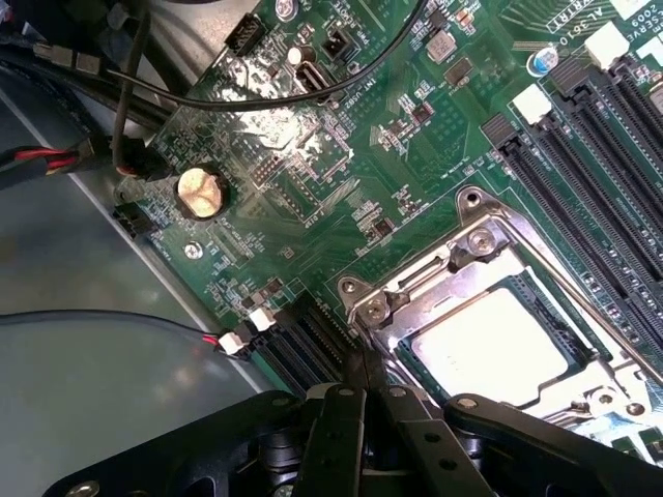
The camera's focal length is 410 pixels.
* **the cpu at (487, 340) measured width:** 0.04 metres.
* **camera range to the cpu at (487, 340):** 0.14 metres.
* **Distance (the green motherboard at (300, 166), the coin battery at (201, 192)):** 0.04 metres.
